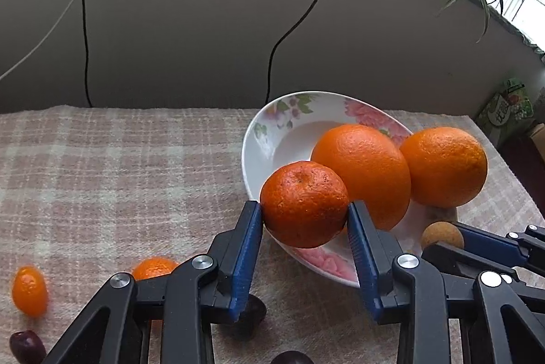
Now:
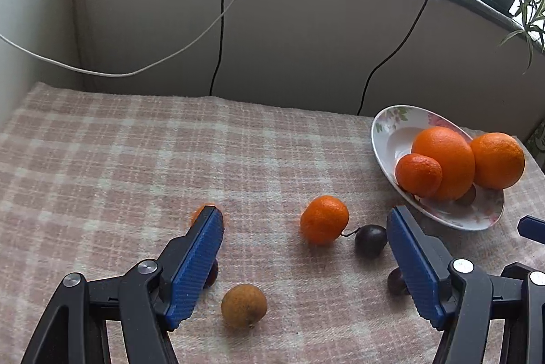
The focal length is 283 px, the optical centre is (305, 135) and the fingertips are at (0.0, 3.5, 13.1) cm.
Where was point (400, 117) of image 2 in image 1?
[299, 108]
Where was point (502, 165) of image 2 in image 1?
[456, 176]
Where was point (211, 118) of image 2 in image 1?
[49, 138]
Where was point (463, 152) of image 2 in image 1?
[389, 165]
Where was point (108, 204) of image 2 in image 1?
out of view
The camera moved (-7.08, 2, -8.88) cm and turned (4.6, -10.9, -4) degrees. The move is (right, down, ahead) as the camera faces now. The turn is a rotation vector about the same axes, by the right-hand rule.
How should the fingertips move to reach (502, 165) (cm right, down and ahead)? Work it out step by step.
In image 1: (456, 176)
Lens distortion: significant, but it mostly cancels in the depth
Corrected for the turn = (456, 176) rotated by (-4.6, 10.9, 4) degrees = (533, 221)
Parallax in y = 221 - 165 = 56 px
Pixels from centre = 221 - 135 = 86 px
Depth = (focal length · move down - pixels from centre · move ahead) / parallax = (283 · 2 - 86 · (-8.88)) / 56 = (566 - (-763.68)) / 56 = 1329.68 / 56 = 23.7 cm
Right of the camera ≈ 20.2 cm
Down from the camera ≈ 3.0 cm
From the fingertips = (right, down, depth) - fingertips = (20.2, 3.0, 23.7) - (0.0, 3.5, 13.1) = (20.2, -0.5, 10.6) cm
If I closed now, would that point be between the fingertips? no
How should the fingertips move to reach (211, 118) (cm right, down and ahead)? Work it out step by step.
In image 1: (49, 138)
Lens distortion: too large to triangulate
Estimated depth ≈ 27.4 cm
Right of the camera ≈ -9.5 cm
Down from the camera ≈ -1.7 cm
From the fingertips = (right, down, depth) - fingertips = (-9.5, -1.7, 27.4) - (0.0, 3.5, 13.1) = (-9.5, -5.2, 14.3) cm
If I closed now, would that point be between the fingertips? no
